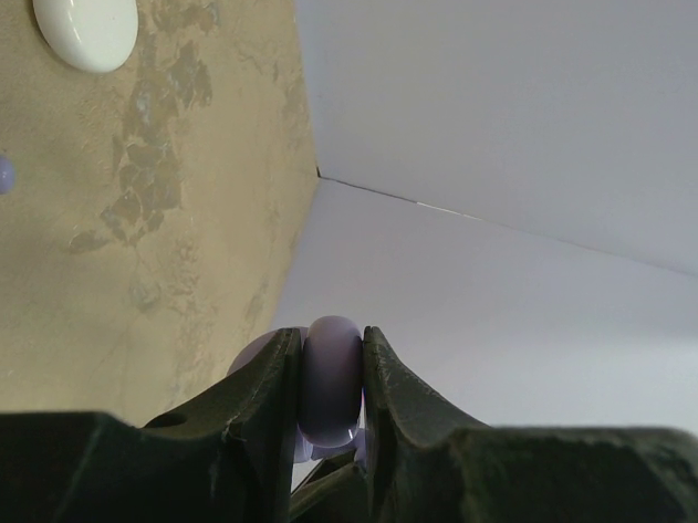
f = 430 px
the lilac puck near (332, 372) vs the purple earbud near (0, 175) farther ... the purple earbud
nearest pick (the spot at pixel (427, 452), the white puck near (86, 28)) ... the spot at pixel (427, 452)
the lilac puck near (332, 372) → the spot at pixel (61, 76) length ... 18.9cm
